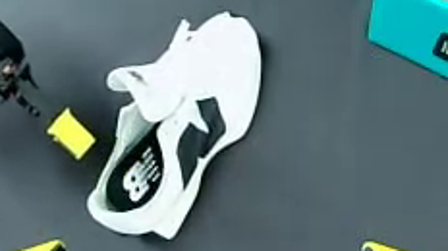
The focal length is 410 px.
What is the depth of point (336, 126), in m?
0.460
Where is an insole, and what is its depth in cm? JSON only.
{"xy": [136, 178], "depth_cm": 44.4}
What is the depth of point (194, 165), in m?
0.450
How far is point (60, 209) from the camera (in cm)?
53.2
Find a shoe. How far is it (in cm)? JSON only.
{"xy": [196, 99], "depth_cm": 44.8}
